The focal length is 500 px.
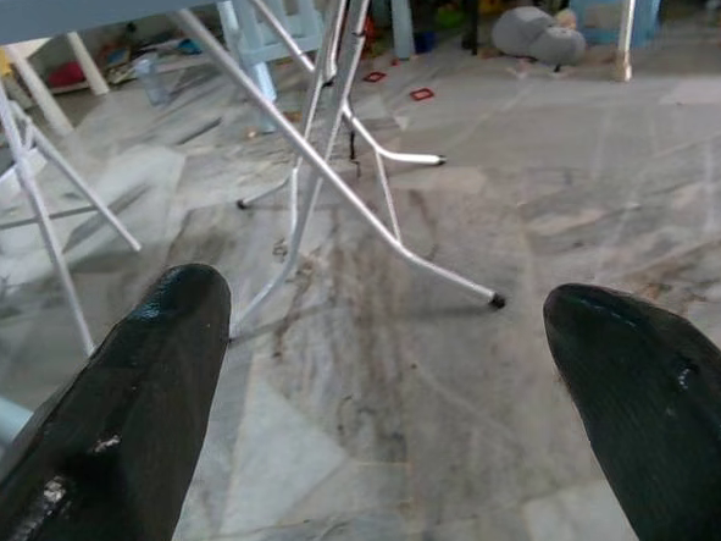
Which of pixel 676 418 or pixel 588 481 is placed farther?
pixel 588 481

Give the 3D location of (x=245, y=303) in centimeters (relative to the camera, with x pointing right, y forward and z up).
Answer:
(-27.6, 119.5, -8.0)

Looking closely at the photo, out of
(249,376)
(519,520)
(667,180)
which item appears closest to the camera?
(519,520)

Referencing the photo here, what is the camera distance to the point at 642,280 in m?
1.051

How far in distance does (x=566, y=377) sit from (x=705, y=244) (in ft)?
4.041

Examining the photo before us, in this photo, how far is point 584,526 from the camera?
2.481ft

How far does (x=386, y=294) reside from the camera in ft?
3.740

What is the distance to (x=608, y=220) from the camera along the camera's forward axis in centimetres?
119.7

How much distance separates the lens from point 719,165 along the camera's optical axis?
1.274 m

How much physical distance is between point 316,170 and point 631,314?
0.816 m

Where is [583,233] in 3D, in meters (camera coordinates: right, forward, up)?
(0.532, 1.177, 0.087)

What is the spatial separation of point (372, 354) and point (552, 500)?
0.414 meters

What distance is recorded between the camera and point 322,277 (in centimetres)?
121.5

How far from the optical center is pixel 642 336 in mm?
74

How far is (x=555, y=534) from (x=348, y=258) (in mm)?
731

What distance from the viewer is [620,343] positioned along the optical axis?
78 mm

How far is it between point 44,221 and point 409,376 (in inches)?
32.01

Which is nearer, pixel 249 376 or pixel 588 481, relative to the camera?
pixel 588 481

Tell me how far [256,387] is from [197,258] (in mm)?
493

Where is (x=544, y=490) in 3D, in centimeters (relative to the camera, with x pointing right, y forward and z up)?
(29.7, 79.9, -35.5)

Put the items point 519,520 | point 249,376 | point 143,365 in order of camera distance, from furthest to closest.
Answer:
point 249,376 > point 519,520 > point 143,365

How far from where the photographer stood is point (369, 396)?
96.2 cm

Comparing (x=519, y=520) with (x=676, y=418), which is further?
(x=519, y=520)
